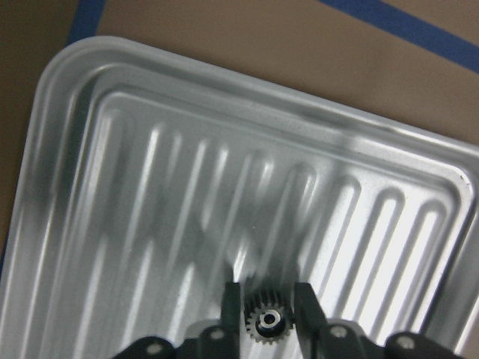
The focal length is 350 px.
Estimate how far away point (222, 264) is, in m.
0.157
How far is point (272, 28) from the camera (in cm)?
14.2
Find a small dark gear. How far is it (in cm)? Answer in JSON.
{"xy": [268, 317], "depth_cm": 15.1}
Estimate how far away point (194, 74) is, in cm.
13.9
